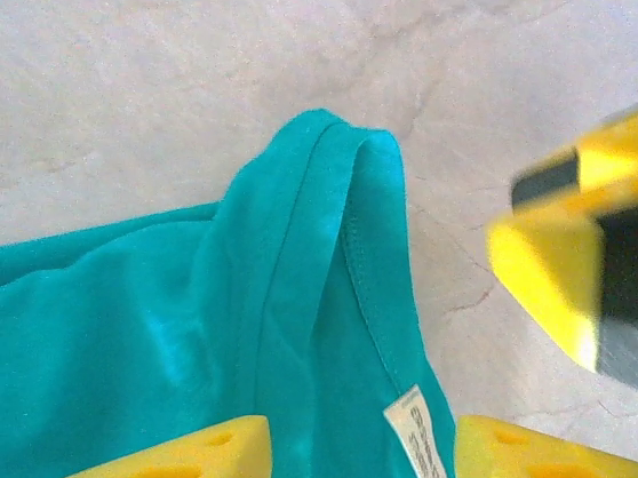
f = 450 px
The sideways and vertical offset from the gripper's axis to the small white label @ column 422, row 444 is 21 mm right and 48 mm down.
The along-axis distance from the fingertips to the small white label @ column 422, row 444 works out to 43 mm.
